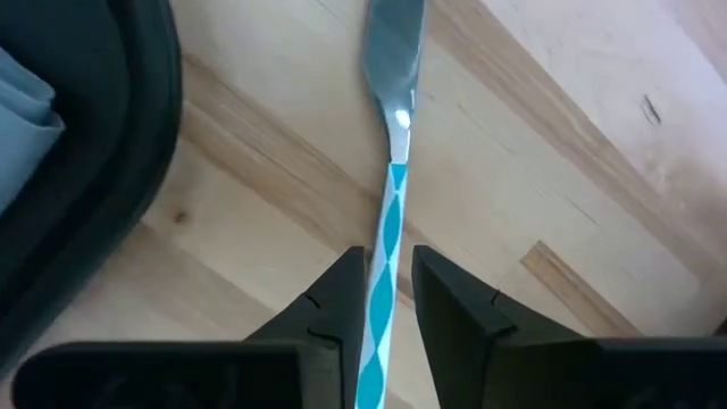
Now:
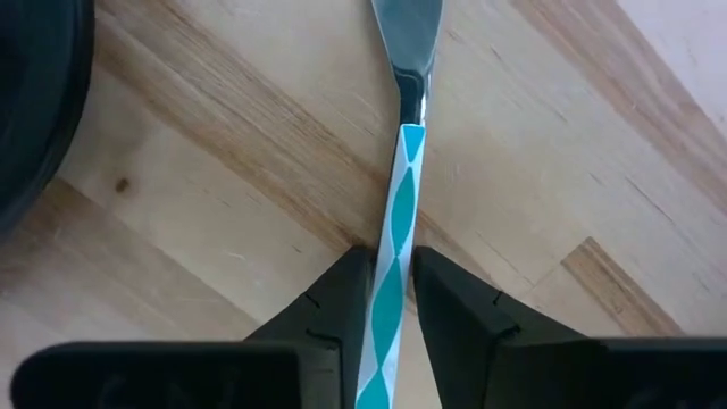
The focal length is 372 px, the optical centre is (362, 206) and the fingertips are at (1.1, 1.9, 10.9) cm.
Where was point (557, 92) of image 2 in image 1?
[507, 135]
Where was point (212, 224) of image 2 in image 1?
[251, 243]
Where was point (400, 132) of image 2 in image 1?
[389, 168]
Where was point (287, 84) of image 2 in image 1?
[309, 136]
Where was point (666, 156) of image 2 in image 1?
[589, 176]
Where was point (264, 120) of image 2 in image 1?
[291, 163]
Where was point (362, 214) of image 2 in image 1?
[364, 229]
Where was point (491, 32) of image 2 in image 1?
[457, 93]
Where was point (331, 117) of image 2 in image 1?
[339, 157]
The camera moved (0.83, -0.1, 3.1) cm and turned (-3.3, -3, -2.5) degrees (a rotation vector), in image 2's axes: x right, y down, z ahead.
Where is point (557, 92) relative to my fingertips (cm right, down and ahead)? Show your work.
Same point in image 1: (507, 135)
Lens distortion: small
Corrected for the turn = (507, 135) rotated by (3.3, 3, 2.5) degrees = (535, 118)
Shift in y = 118 - 92 = 26 px
Pixels from centre = 118 - 206 = -88 px
Depth = (focal length * move down - pixels from centre * move ahead) / shift = (372 * (-0.1) - (-88) * 3.1) / 26 = (-37.2 - (-272.8)) / 26 = 235.6 / 26 = 9.1 cm
Right of the camera = (x - centre x) * depth / focal length = (557 - 362) * 9.1 / 372 = 4.8 cm
Down from the camera = (y - centre y) * depth / focal length = (92 - 206) * 9.1 / 372 = -2.8 cm
Offset = (right, down, depth) - fingertips = (4.8, -2.8, 9.1) - (1.1, 1.9, 10.9) = (3.7, -4.7, -1.8) cm
Between the fingers? no
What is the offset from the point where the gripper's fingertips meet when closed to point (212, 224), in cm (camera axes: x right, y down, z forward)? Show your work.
Same point in image 1: (251, 243)
Lens distortion: small
Corrected for the turn = (251, 243) rotated by (3.3, 3, 2.5) degrees = (271, 217)
Shift in x = 271 - 212 = 59 px
Pixels from centre = 271 - 362 = -91 px
Depth = (focal length * move right - pixels from centre * move ahead) / shift = (372 * 0.83 - (-91) * 3.1) / 59 = (308.76 - (-282.1)) / 59 = 590.86 / 59 = 10.0 cm
Right of the camera = (x - centre x) * depth / focal length = (212 - 362) * 10.0 / 372 = -4.0 cm
Down from the camera = (y - centre y) * depth / focal length = (224 - 206) * 10.0 / 372 = 0.5 cm
Offset = (right, down, depth) - fingertips = (-4.0, 0.5, 10.0) - (1.1, 1.9, 10.9) = (-5.1, -1.4, -0.9) cm
Between the fingers? no
